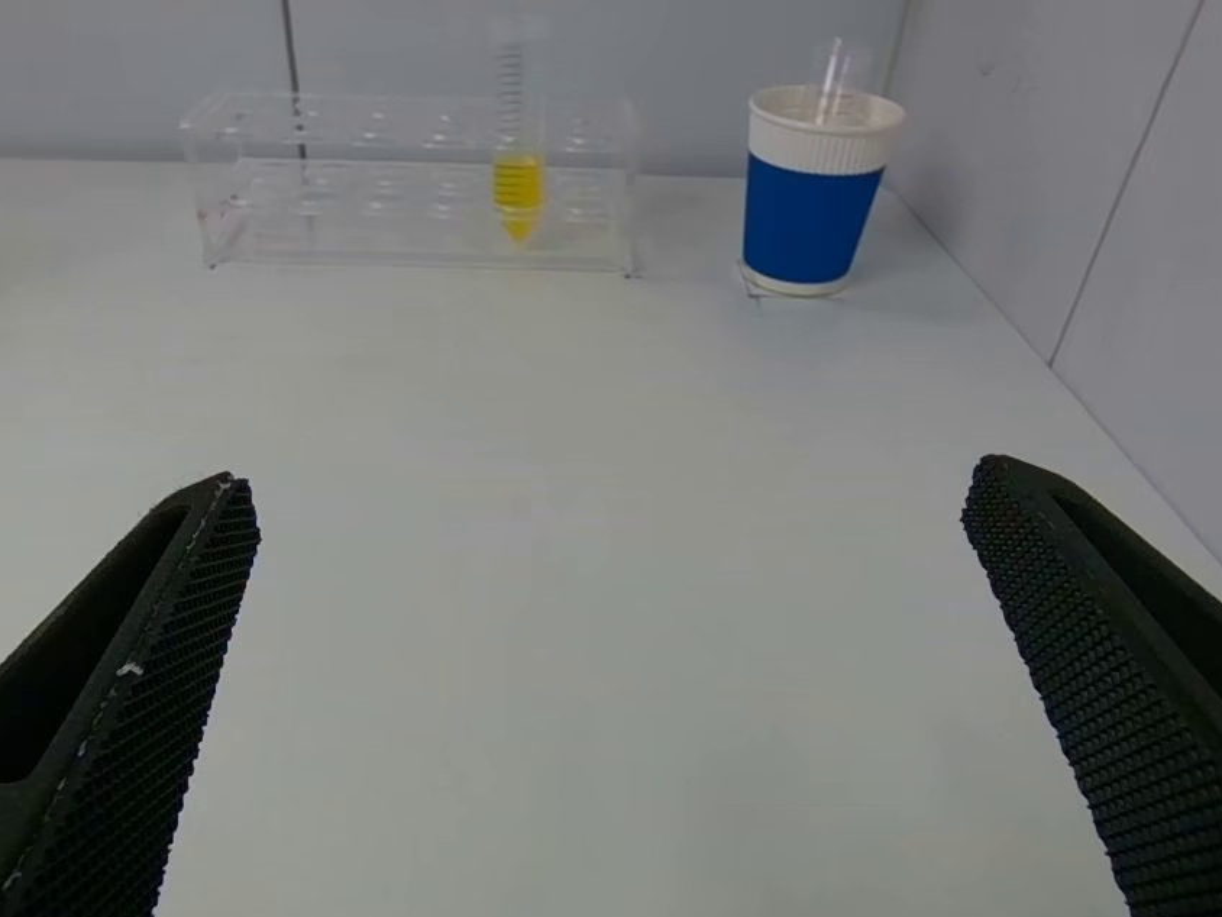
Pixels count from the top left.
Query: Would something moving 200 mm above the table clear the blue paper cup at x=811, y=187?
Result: Yes.
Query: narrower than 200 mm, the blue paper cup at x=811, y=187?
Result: Yes.
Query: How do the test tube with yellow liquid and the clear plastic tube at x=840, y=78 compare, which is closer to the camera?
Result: The test tube with yellow liquid.
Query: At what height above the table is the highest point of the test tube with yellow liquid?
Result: 79 mm.
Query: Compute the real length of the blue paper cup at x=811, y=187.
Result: 87 mm.
